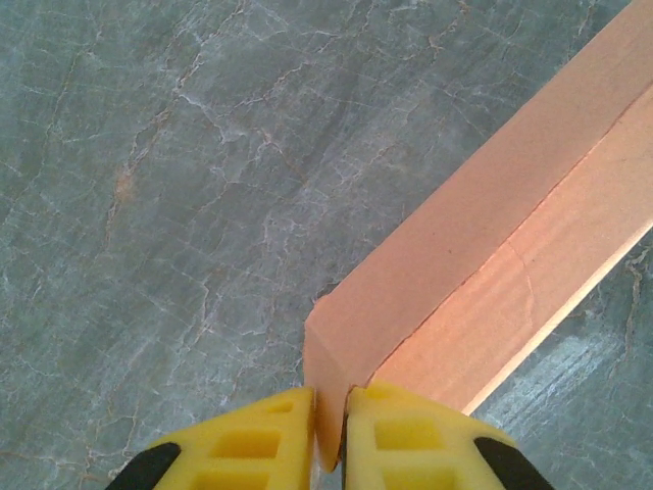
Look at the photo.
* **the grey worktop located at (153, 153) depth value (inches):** 8.9
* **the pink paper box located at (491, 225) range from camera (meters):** 0.098
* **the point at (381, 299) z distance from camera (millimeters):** 93
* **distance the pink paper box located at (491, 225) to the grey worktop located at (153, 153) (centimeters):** 19.2
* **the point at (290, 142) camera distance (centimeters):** 22.4
